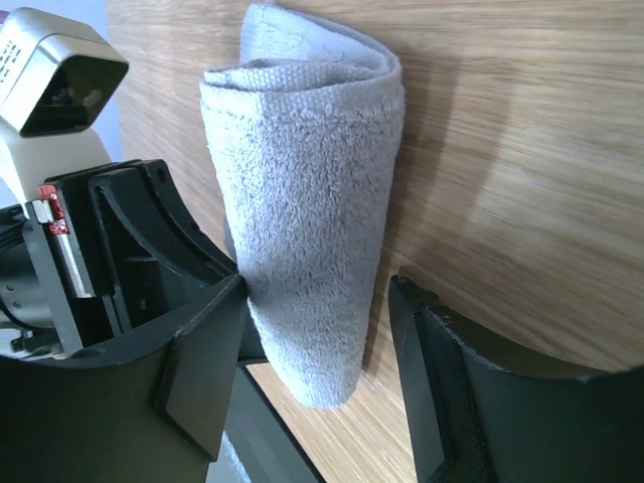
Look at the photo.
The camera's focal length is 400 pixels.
How far into the scene is the roll at column 302, row 171, counting from the camera?
11.0 centimeters
Find the depth of point column 345, row 388.
17.0 centimeters
I'm trying to figure out if point column 362, row 409 or point column 459, row 376 is closer to the camera. Which?
point column 459, row 376
Looking at this photo, is point column 99, row 247 farther from the camera than point column 415, row 175? Write 1 for yes and 0 for no.
1
Depth reading at point column 624, row 37?
8.2 centimeters
Is the separation between point column 382, row 412 and the camera under 40 centimeters? Write 1 for yes and 0 for no.
1
Please compute the straight-line distance between the roll at column 302, row 171 and point column 362, row 409.
12.9 centimeters
